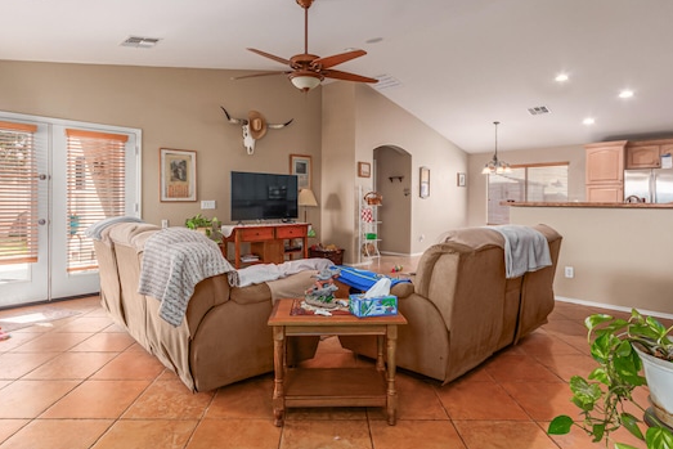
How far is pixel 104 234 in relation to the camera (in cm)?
310

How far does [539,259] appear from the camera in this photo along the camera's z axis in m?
2.98

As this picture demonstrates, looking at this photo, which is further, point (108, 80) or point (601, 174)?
point (601, 174)

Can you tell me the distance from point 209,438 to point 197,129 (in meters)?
4.35

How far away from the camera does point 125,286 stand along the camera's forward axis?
2.95m

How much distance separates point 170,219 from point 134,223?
209 centimetres

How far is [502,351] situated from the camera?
3.17 meters

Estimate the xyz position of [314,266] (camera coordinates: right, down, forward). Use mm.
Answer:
(-160, 297, 2851)

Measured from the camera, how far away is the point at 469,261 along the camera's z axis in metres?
2.38

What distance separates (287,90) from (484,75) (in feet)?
9.68

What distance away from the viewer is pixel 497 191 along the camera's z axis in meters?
9.51

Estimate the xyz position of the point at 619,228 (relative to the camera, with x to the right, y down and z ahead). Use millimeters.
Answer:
(2959, 32, 4332)

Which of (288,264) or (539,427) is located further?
(288,264)

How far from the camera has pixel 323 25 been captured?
3942 mm

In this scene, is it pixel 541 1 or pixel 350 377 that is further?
pixel 541 1

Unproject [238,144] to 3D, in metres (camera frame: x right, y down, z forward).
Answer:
(-1.45, -1.18, 5.79)

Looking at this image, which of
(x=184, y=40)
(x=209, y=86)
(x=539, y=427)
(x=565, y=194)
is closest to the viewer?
(x=539, y=427)

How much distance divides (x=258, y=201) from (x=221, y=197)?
1.69ft

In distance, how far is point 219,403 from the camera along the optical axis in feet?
7.50

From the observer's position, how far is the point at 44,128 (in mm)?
4263

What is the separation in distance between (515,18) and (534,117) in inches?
126

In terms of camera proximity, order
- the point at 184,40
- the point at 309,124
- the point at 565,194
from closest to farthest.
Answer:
the point at 184,40 < the point at 309,124 < the point at 565,194

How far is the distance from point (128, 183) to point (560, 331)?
4984mm
